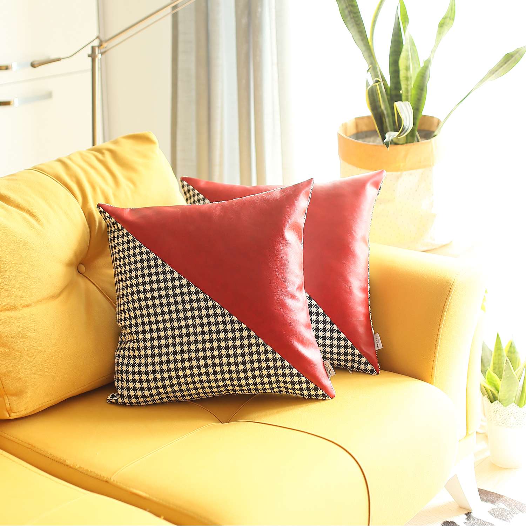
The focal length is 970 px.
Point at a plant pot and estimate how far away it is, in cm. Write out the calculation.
Position in the image: (402, 184)
Edge pixels: (361, 117), (439, 245)
Span in the image = sqrt((439 - 361)^2 + (245 - 117)^2) = 150 px
Actual span: about 39.6 cm
Depth = focal length * actual span / span in the image = 970 * 39.6 / 150 = 256.1 cm
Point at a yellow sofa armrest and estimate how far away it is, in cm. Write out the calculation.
Position in the image: (430, 323)
Edge pixels: (398, 249), (471, 432)
Span in the image = sqrt((471 - 398)^2 + (432 - 249)^2) = 197 px
Actual span: about 42.4 cm
Depth = focal length * actual span / span in the image = 970 * 42.4 / 197 = 208.8 cm
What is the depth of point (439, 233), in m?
2.580
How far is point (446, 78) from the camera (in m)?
2.801
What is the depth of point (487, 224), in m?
2.771
